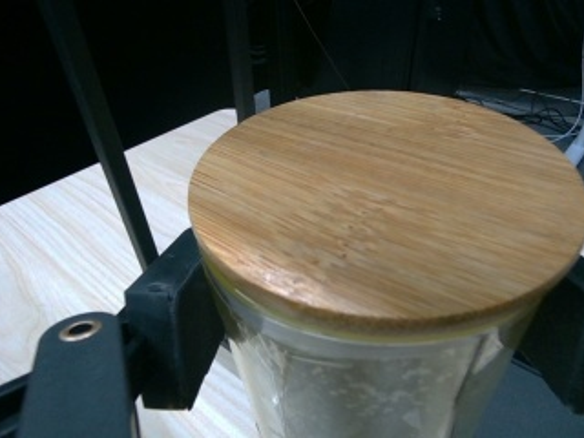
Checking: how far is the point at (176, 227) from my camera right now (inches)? 14.7 inches
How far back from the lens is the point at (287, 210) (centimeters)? 6.2 centimeters
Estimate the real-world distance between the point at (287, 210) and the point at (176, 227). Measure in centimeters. 33.0 centimeters
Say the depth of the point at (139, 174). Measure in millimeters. 451 millimeters
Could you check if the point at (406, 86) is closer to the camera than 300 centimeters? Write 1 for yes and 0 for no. 1
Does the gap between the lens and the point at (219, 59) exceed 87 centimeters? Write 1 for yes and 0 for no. 1
